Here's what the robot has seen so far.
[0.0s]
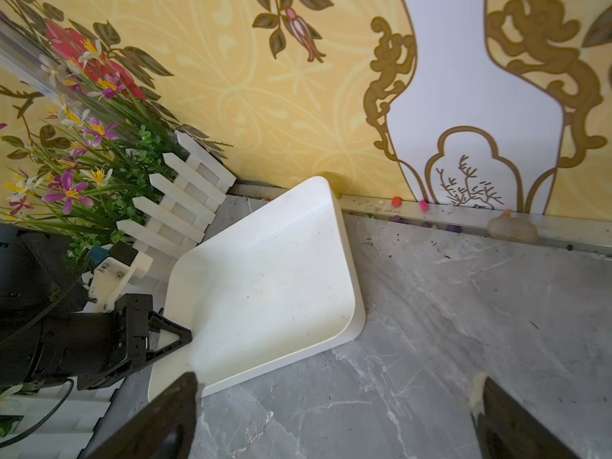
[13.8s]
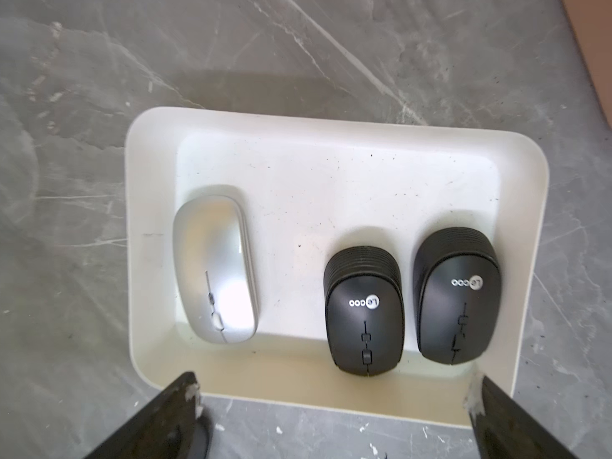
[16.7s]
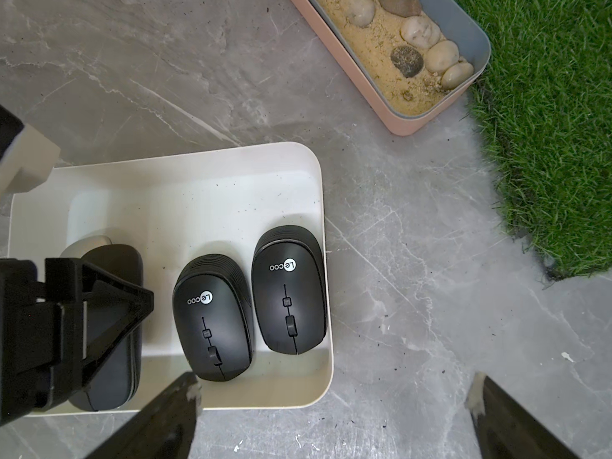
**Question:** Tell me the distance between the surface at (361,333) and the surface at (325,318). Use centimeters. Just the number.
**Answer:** 3.8

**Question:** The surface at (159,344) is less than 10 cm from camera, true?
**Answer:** no

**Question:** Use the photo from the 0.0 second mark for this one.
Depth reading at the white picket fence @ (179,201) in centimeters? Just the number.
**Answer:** 45.7

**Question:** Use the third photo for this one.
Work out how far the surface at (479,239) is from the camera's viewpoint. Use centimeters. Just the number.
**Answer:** 23.5

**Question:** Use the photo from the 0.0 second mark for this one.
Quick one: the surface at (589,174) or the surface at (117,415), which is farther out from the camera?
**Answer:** surface at (117,415)

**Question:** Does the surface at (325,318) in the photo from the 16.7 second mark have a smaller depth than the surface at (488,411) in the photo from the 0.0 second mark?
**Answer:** no

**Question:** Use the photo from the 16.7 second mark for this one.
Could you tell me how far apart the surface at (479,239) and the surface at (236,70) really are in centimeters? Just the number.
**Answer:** 27.9

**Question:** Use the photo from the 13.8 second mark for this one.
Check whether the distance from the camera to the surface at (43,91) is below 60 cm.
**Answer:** yes

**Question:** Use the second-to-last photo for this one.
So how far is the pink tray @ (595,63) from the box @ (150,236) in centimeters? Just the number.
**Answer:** 34.0

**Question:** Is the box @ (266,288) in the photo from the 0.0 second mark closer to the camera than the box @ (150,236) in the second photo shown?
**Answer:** no

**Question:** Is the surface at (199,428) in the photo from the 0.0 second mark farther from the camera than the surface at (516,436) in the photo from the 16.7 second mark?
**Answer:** yes

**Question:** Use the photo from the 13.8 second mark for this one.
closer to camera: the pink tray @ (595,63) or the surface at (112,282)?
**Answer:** pink tray @ (595,63)

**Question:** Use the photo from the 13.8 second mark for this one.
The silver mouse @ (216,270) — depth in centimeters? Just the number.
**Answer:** 22.1

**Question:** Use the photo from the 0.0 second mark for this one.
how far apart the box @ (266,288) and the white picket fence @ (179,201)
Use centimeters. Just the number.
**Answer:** 20.9

